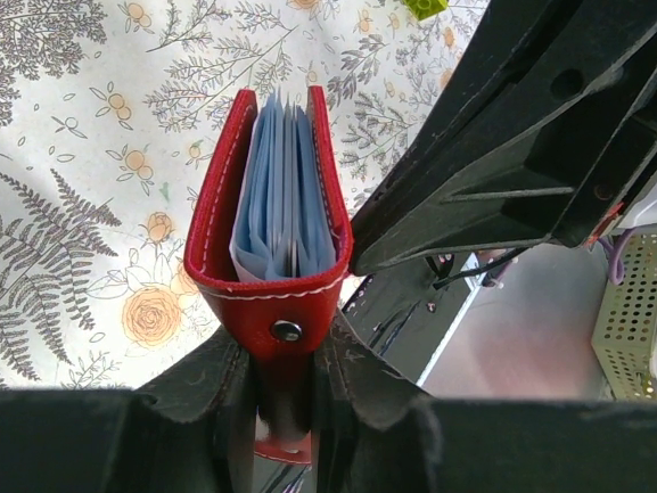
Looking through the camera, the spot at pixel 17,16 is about 25.4 centimeters away.
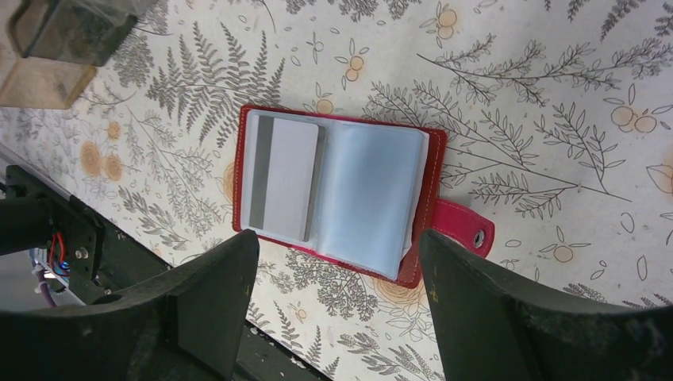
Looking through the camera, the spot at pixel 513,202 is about 19.7 centimeters away.
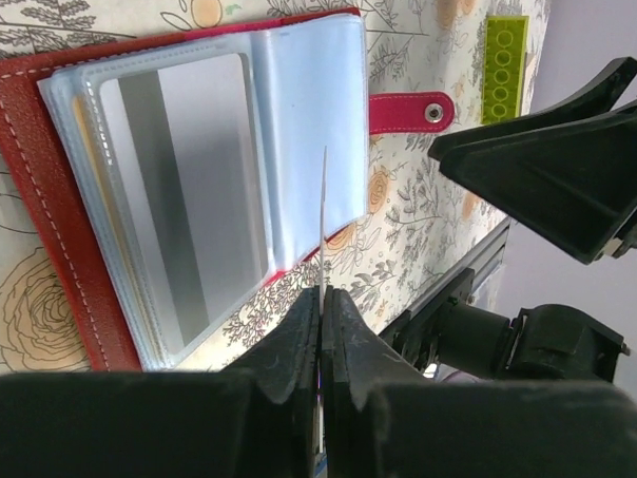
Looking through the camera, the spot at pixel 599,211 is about 19.8 centimeters away.
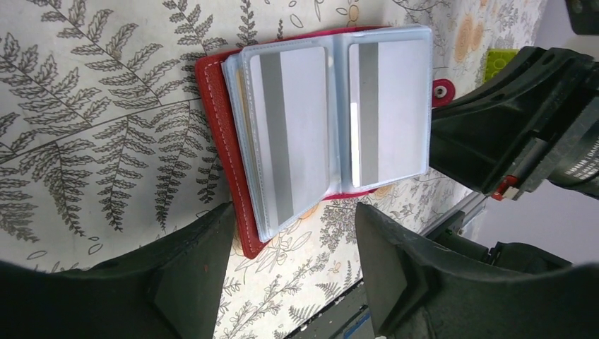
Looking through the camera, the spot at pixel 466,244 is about 42.4 centimeters away.
